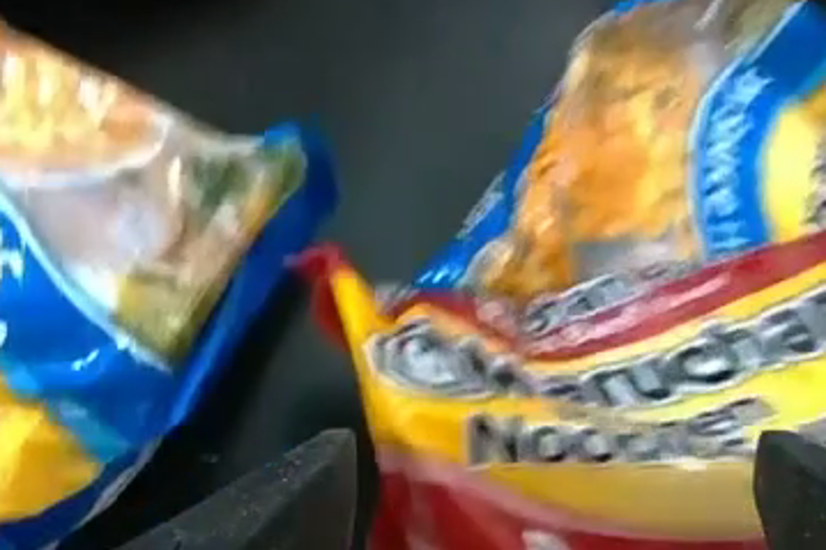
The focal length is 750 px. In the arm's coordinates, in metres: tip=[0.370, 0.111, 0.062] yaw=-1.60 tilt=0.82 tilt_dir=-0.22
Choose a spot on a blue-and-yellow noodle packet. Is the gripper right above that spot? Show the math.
Blue-and-yellow noodle packet: pixel (21, 240)
Spot straight below the gripper: (558, 463)
Error right in the picture ≈ -0.093 m
Error up in the picture ≈ 0.043 m
Picture right, in the arm's axes = (cos(yaw), sin(yaw)) = (cos(-1.60), sin(-1.60)) = (-0.029, -1.000)
Picture up, in the arm's axes = (-sin(yaw), cos(yaw)) = (1.000, -0.029)
Move = error right · picture right + error up · picture up = -0.093 · (-0.029, -1.000) + 0.043 · (1.000, -0.029) = (0.046, 0.092) m
New position = tip + move = (0.370, 0.111) + (0.046, 0.092) = (0.416, 0.203) m
Length of the move = √(0.046² + 0.092²) = 0.103 m
Lined up (within 0.02 m)? 0.103 ≥ 0.02, so no
